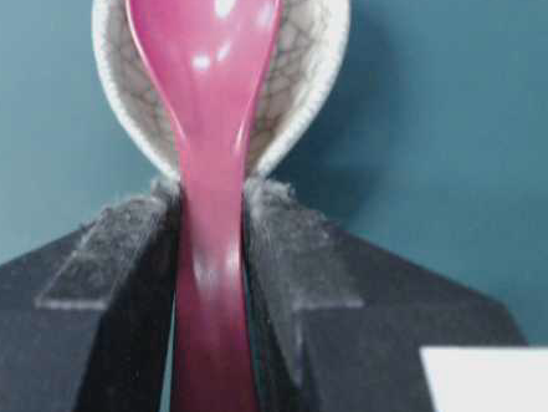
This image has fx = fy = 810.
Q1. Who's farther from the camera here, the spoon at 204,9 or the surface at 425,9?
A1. The surface at 425,9, I'd say.

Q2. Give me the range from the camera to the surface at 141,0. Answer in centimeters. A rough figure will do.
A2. Roughly 19 centimeters from the viewpoint.

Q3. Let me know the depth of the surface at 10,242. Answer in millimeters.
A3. Estimated at 196 millimeters.

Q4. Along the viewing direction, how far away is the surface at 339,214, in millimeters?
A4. It's 199 millimeters away.

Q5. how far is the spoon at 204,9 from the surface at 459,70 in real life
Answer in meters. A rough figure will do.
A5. They're about 0.07 meters apart.

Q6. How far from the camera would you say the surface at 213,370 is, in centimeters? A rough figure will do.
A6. Depth: 15 centimeters.

